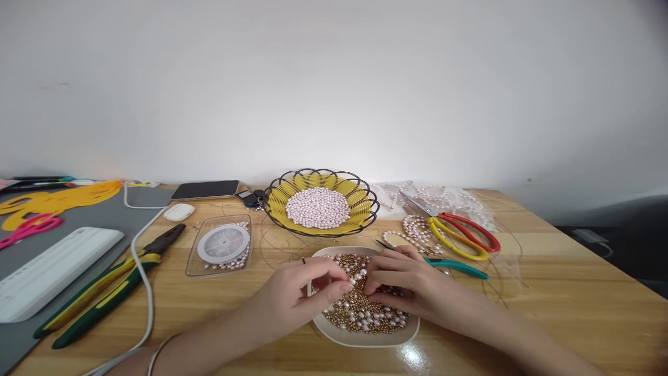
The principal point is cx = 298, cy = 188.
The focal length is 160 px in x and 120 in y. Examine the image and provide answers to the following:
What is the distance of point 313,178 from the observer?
38.9 centimetres

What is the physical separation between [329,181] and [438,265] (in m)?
0.263

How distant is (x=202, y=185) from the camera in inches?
26.56

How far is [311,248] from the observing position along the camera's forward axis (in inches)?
11.08

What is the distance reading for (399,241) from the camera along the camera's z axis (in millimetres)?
295

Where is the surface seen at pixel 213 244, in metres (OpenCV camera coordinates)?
(-0.147, 0.128, 0.281)

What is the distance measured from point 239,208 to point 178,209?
119mm

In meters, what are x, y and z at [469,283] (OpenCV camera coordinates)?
(0.252, 0.187, 0.241)

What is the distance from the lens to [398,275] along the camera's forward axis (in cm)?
18.7

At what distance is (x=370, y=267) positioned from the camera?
8.89 inches

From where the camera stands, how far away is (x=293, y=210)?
0.327 m

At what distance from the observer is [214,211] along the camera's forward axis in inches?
14.07

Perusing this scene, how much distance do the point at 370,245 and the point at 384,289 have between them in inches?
3.15

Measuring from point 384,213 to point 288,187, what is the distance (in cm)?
21.9

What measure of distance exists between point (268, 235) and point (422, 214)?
0.323 metres

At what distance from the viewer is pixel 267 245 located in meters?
0.290

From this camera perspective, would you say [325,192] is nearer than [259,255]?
No

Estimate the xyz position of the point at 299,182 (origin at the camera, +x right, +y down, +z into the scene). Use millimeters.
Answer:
(1, -19, 381)

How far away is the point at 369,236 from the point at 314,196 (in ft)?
0.491
